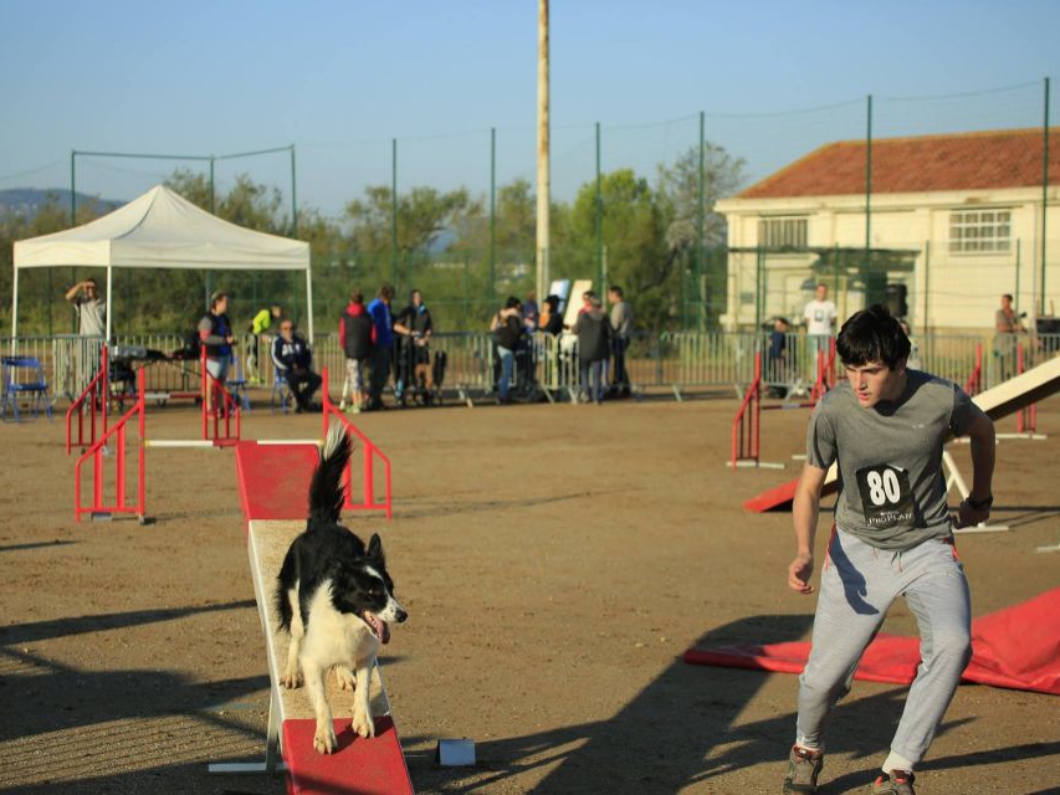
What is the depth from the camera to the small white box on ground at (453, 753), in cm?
602.0
